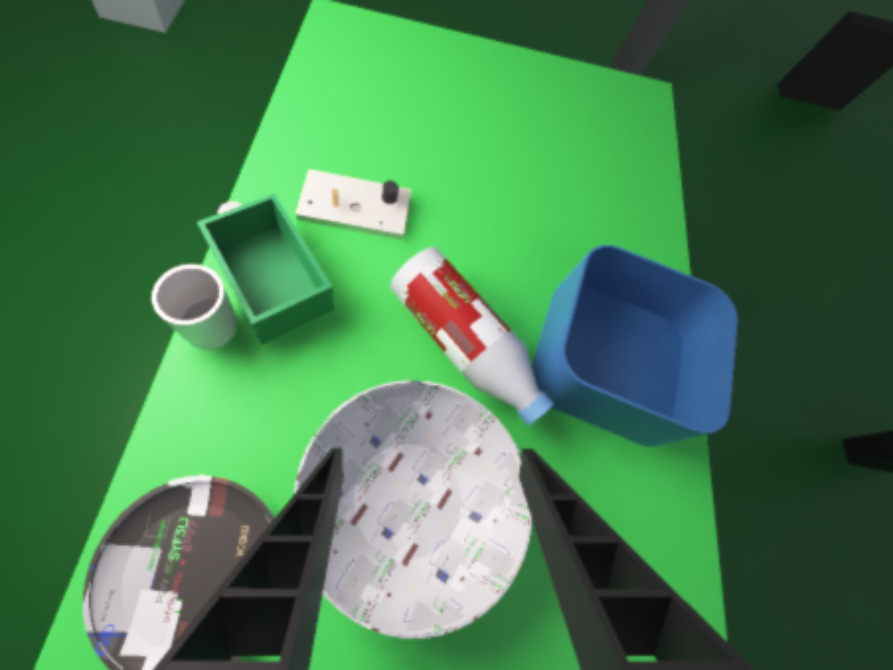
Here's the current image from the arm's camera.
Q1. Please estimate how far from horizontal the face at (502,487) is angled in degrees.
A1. 49

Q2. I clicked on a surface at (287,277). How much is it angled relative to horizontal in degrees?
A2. 0

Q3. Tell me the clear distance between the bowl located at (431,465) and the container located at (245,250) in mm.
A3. 97

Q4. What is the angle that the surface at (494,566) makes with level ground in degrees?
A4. 53

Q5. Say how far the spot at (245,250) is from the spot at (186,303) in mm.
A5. 78

